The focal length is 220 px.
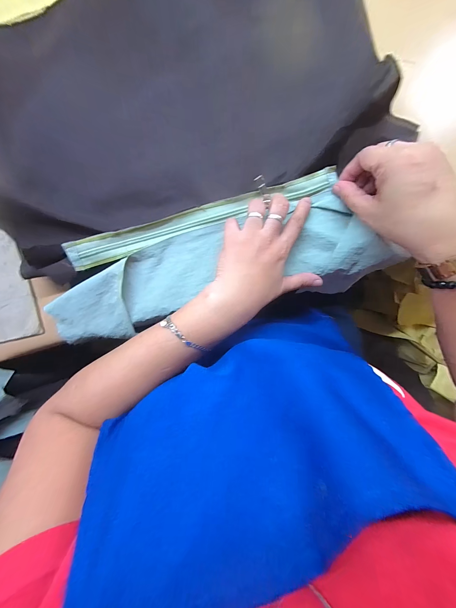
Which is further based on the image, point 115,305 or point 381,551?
point 115,305

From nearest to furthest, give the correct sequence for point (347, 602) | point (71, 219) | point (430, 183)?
point (347, 602), point (430, 183), point (71, 219)

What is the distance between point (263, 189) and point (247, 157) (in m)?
0.04

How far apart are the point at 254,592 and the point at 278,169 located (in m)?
0.34

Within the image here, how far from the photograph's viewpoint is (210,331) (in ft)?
0.74

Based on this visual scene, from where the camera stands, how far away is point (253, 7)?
0.24 m

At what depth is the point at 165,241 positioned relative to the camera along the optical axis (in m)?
0.28

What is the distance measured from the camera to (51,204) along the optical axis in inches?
10.16

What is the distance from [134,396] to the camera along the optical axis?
21.8 centimetres

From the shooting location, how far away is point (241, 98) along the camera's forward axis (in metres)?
0.26

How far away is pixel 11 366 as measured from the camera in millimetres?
354

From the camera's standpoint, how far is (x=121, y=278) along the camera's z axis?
0.28 meters

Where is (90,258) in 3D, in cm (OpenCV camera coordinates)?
(-16.8, -5.6, 27.2)

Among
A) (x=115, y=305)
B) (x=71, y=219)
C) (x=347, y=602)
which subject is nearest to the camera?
(x=347, y=602)

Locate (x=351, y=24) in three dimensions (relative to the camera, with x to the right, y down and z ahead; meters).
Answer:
(0.128, -0.290, 0.231)

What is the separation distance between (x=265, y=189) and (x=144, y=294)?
0.660ft

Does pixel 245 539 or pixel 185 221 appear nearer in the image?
pixel 245 539

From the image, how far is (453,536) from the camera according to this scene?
10.5 cm

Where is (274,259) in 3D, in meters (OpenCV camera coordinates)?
(0.050, -0.047, 0.239)

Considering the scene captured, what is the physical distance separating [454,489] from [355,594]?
0.07 meters

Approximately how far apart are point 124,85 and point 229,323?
303 mm

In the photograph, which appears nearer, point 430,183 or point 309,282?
point 430,183

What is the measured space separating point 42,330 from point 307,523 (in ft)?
1.24
